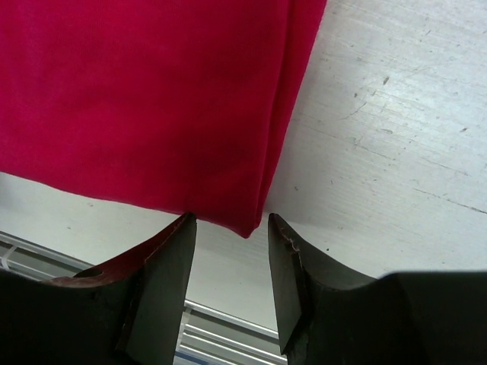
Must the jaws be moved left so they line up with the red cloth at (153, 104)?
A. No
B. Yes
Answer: B.
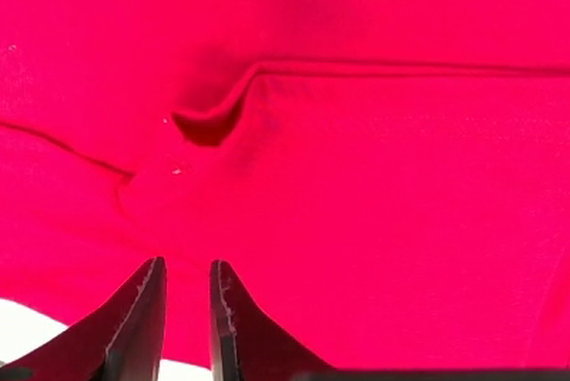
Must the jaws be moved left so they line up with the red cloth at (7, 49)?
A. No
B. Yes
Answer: B.
